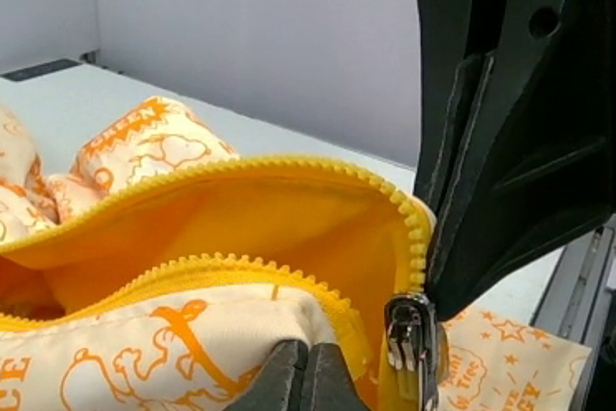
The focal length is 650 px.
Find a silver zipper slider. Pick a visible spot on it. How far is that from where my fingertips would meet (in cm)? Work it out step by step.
Where the fingertips would meet: at (312, 357), depth ≈ 14.9 cm
Silver zipper slider: at (411, 328), depth ≈ 15.6 cm
Forward = object depth − fingertip depth = 15.6 − 14.9 = 0.7 cm
Right of the fingertips ≈ 2.3 cm
Down from the fingertips ≈ -0.6 cm
Total distance = √(forward² + right² + down²) = √(0.7² + 2.3² + (-0.6)²) = 2.5 cm
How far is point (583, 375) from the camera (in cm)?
46.9
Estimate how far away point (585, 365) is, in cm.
47.8
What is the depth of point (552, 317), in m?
0.54
